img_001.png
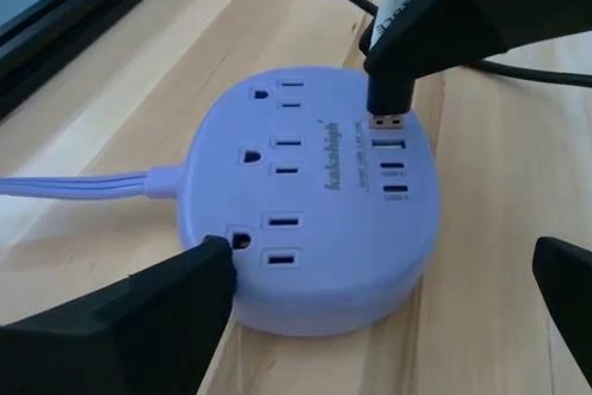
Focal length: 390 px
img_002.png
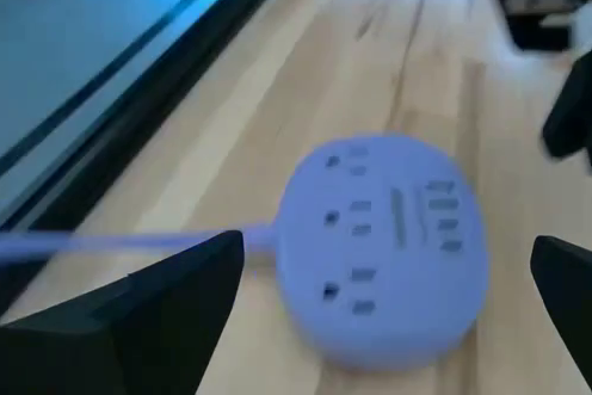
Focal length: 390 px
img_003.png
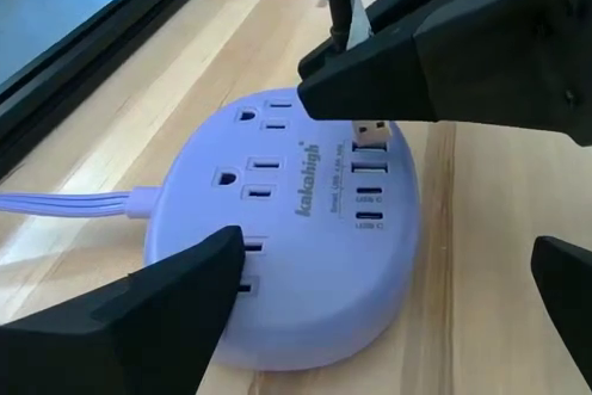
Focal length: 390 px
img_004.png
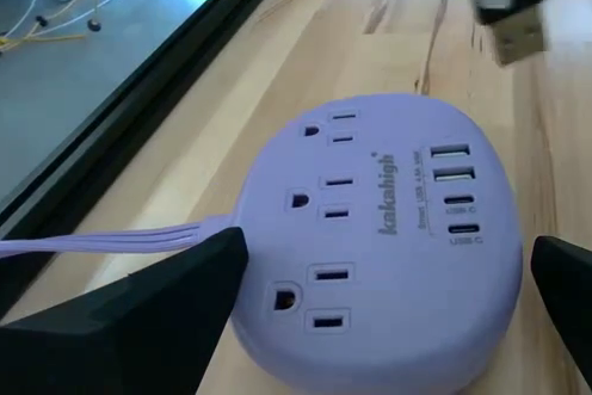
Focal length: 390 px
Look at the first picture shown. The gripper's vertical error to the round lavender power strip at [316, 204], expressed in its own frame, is 0.4 inches up.
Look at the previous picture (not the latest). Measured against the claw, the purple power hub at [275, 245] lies left.
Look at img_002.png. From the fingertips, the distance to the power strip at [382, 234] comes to 1.9 inches.
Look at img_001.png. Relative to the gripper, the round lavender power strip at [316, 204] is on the left.
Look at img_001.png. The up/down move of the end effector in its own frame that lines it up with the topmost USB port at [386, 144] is 0.9 inches up.
